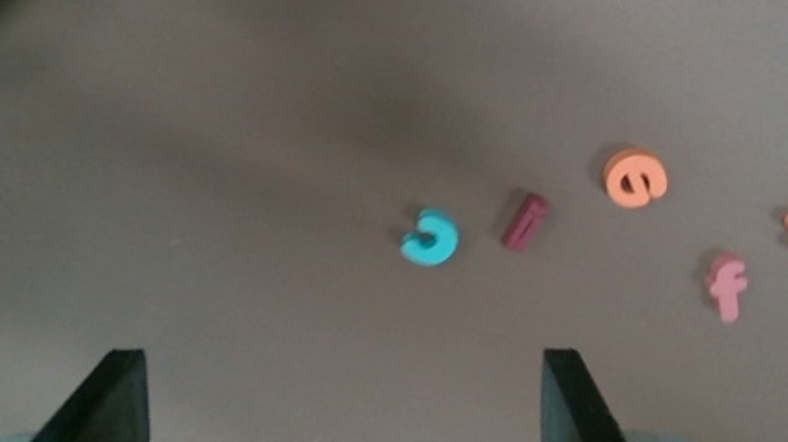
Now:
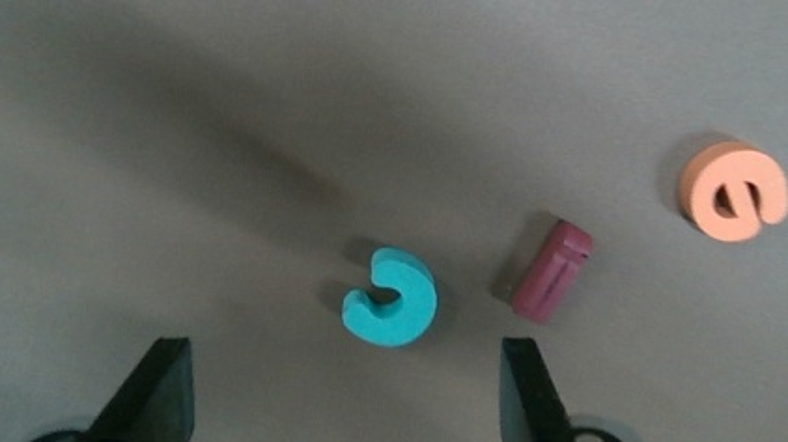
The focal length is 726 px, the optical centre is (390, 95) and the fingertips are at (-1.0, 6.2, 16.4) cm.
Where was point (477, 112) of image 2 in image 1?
[481, 131]
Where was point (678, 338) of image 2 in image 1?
[603, 262]
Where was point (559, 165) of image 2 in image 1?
[529, 161]
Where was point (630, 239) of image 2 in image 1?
[572, 205]
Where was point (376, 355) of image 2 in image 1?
[419, 269]
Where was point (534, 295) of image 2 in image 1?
[514, 237]
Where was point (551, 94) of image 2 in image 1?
[525, 121]
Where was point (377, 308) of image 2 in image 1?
[421, 244]
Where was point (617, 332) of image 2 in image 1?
[565, 258]
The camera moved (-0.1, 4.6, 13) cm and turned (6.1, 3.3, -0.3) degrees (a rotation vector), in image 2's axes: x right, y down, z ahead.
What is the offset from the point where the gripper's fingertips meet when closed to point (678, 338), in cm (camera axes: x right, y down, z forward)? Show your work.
Same point in image 1: (603, 262)
Lens distortion: small
Corrected for the turn = (603, 262) rotated by (-6.1, -3.3, 0.3) degrees = (563, 344)
Shift in x = 563 - 678 = -115 px
Pixels from centre = 563 - 390 = 173 px
Depth = (focal length · move right - pixels from centre · move ahead) / shift = (726 · (-0.1) - 173 · 13) / (-115) = (-72.6 - 2249) / (-115) = -2321.6 / (-115) = 20.2 cm
Right of the camera = (x - centre x) · depth / focal length = (678 - 390) · 20.2 / 726 = 8.0 cm
Down from the camera = (y - centre y) · depth / focal length = (338 - 95) · 20.2 / 726 = 6.8 cm
From the fingertips = (right, down, depth) - fingertips = (8.0, 6.8, 20.2) - (-1.0, 6.2, 16.4) = (9.0, 0.6, 3.8) cm
Would closing now pinch that exact spot? no
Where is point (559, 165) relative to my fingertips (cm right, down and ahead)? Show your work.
Same point in image 1: (529, 161)
Lens distortion: small
Corrected for the turn = (529, 161) rotated by (-6.1, -3.3, 0.3) degrees = (487, 240)
Shift in y = 240 - 165 = 75 px
Pixels from centre = 240 - 95 = 145 px
Depth = (focal length · move down - pixels from centre · move ahead) / shift = (726 · 4.6 - 145 · 13) / 75 = (3339.6 - 1885) / 75 = 1454.6 / 75 = 19.4 cm
Right of the camera = (x - centre x) · depth / focal length = (559 - 390) · 19.4 / 726 = 4.5 cm
Down from the camera = (y - centre y) · depth / focal length = (165 - 95) · 19.4 / 726 = 1.9 cm
From the fingertips = (right, down, depth) - fingertips = (4.5, 1.9, 19.4) - (-1.0, 6.2, 16.4) = (5.5, -4.3, 3.0) cm
Would closing now pinch that exact spot? no
